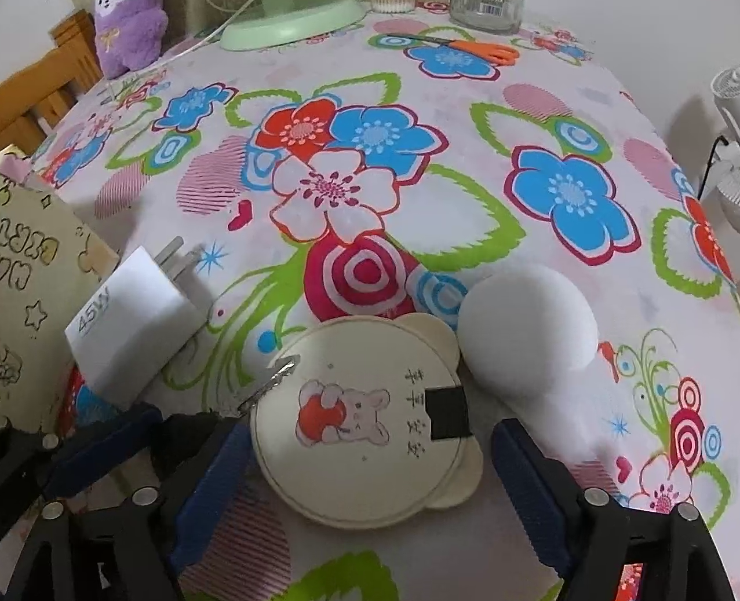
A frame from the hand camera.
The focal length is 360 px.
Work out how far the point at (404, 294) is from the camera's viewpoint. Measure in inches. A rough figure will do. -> It's 6 inches away.
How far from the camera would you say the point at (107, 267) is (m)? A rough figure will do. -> Its depth is about 0.15 metres.
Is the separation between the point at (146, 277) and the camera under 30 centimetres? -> Yes.
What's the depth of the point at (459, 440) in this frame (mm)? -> About 106 millimetres.
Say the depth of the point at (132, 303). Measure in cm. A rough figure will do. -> Around 12 centimetres.
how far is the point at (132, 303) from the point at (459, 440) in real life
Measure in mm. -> Approximately 133 millimetres.
